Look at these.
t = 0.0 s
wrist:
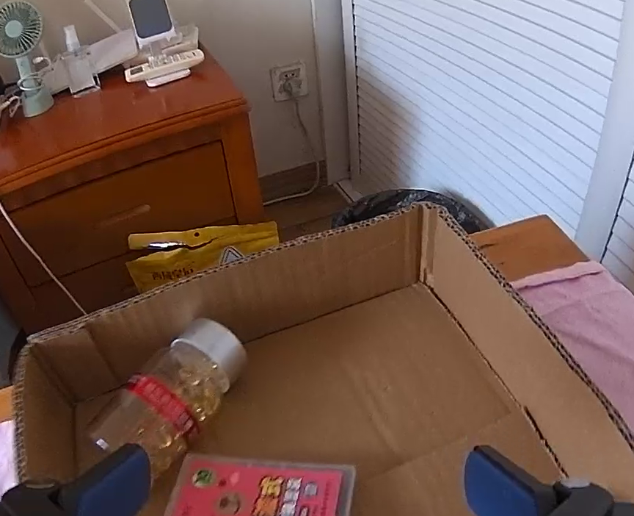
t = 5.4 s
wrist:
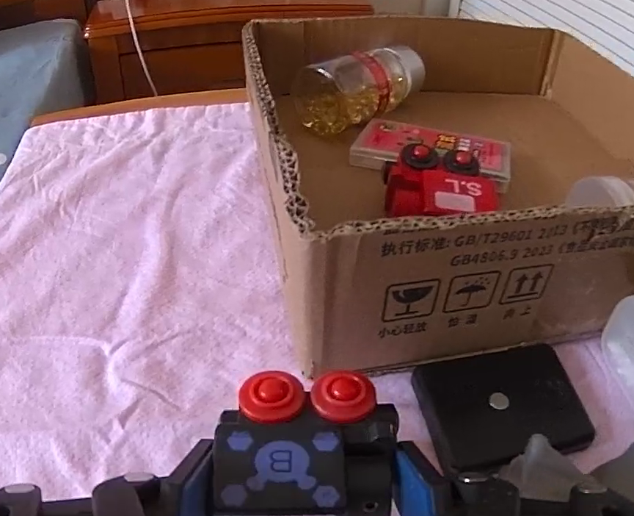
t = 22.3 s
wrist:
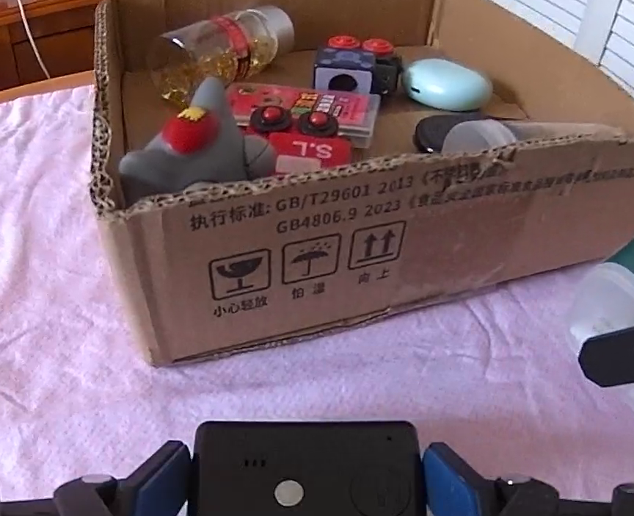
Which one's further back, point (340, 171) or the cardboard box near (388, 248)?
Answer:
Probably the cardboard box near (388, 248).
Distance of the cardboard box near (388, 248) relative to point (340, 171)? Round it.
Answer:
Best guess: 4 cm.
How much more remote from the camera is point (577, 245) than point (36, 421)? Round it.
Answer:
Looks like 6 cm.
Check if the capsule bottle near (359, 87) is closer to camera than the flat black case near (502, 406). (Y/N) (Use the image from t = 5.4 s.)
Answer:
N
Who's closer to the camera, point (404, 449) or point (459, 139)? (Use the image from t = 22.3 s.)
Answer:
Looks like point (404, 449).
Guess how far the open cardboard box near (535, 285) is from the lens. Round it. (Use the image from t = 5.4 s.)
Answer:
Roughly 20 cm from the viewpoint.
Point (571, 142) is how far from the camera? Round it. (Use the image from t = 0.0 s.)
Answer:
Looks like 66 cm.
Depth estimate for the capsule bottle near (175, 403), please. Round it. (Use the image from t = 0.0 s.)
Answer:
It's about 26 cm away.
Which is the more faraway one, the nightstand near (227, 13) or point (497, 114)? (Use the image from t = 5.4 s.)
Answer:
That's the nightstand near (227, 13).
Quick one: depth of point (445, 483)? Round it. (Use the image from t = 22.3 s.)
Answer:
Roughly 12 cm from the viewpoint.
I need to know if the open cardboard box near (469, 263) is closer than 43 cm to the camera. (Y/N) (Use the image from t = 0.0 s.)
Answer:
Y
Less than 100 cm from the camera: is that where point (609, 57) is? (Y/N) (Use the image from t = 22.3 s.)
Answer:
Y
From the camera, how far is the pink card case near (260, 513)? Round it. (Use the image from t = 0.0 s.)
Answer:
About 23 cm.
